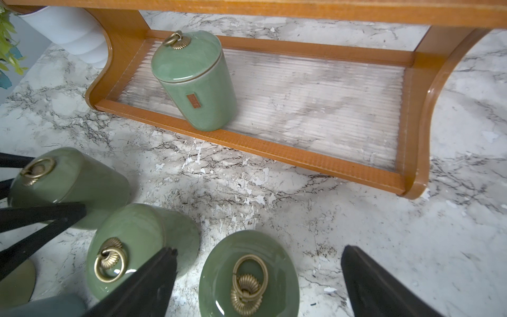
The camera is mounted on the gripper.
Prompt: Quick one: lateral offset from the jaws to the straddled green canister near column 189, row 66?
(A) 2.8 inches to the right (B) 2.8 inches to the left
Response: B

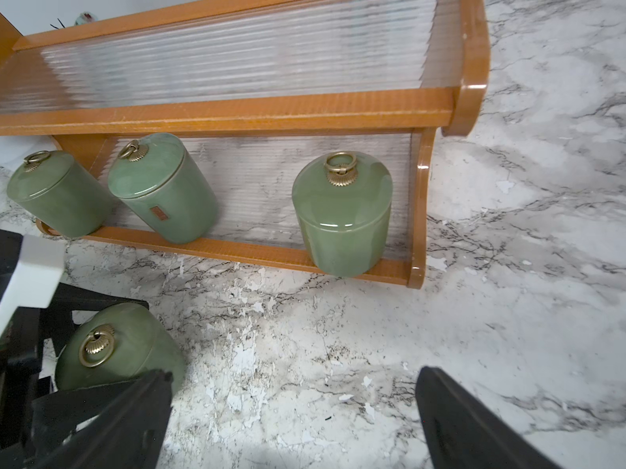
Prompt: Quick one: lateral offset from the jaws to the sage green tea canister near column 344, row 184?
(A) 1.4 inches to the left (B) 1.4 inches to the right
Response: B

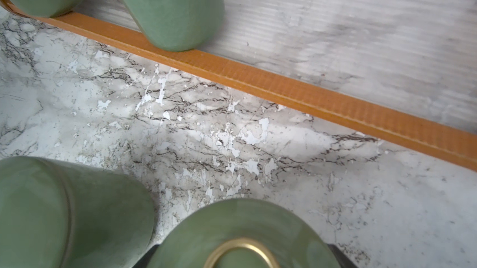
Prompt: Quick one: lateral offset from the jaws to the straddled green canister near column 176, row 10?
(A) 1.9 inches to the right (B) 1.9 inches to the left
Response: B

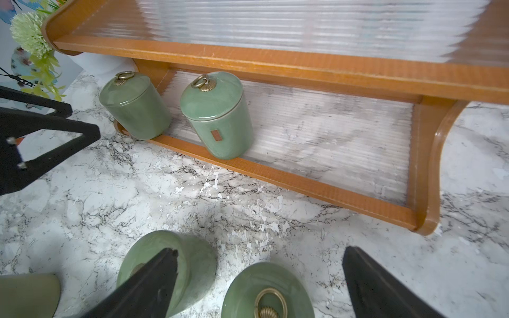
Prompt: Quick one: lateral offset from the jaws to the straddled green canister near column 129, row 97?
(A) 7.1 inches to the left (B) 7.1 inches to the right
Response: A

